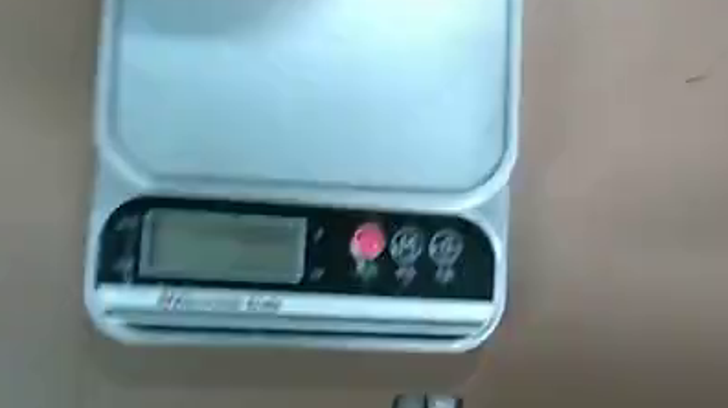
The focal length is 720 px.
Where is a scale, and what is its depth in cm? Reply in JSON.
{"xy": [307, 54], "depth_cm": 24.6}
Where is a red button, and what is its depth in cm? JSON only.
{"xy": [368, 239], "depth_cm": 26.1}
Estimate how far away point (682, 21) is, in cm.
31.7
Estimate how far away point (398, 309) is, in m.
0.263
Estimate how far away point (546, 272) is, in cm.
29.6
